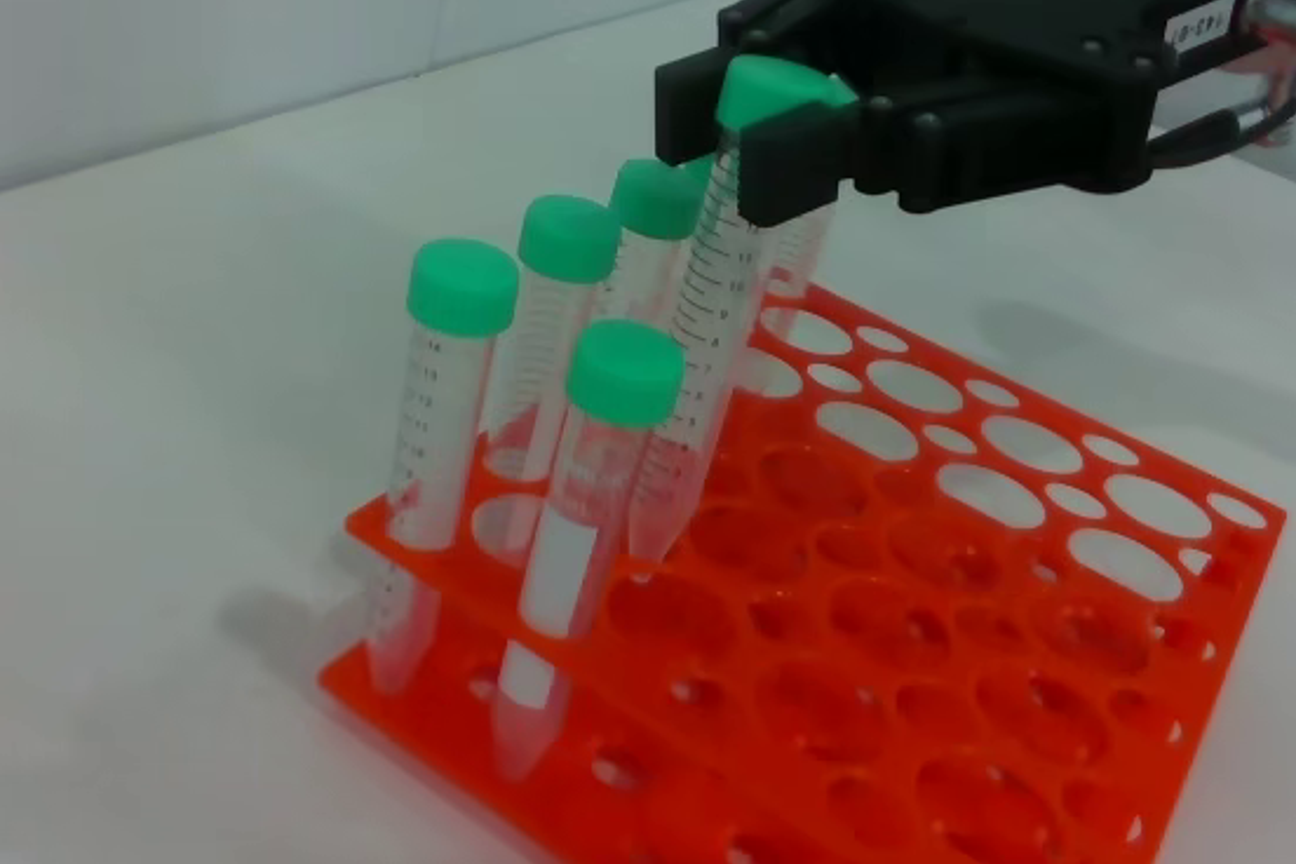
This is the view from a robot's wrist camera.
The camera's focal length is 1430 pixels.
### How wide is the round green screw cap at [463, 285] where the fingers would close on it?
1.8 cm

